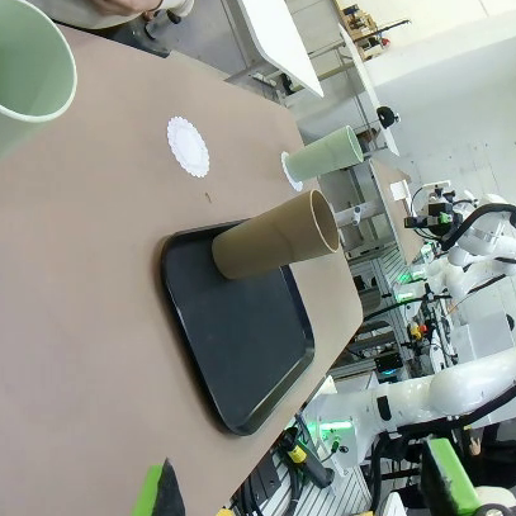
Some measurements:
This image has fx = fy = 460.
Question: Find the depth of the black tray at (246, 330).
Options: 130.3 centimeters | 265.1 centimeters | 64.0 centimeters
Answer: 64.0 centimeters

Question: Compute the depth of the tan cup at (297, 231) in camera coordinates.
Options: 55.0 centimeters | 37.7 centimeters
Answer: 55.0 centimeters

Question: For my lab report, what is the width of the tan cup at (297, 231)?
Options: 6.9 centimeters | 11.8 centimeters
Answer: 6.9 centimeters

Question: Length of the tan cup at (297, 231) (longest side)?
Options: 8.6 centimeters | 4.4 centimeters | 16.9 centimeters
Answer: 16.9 centimeters

